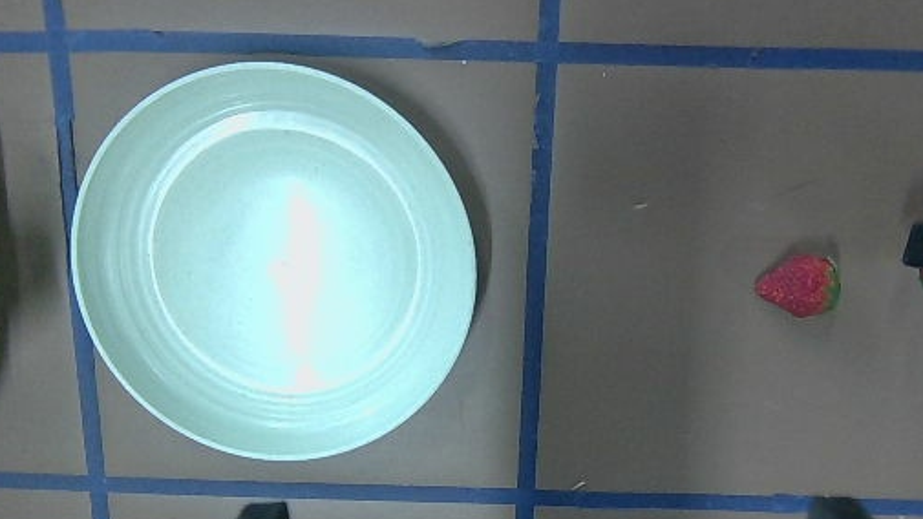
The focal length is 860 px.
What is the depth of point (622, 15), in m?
0.407
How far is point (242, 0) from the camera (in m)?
0.407
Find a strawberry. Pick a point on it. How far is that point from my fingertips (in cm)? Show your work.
Where the fingertips would meet: at (547, 517), depth: about 15.9 cm
Strawberry: at (803, 285), depth: about 41.3 cm
Ahead = object depth - fingertip depth = 41.3 - 15.9 = 25.4 cm
Right of the fingertips: about 14.2 cm
Down from the fingertips: about -5.0 cm
Total distance = sqrt(ahead^2 + right^2 + down^2) = sqrt(25.4^2 + 14.2^2 + (-5.0)^2) = 29.5 cm
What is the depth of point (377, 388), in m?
0.442
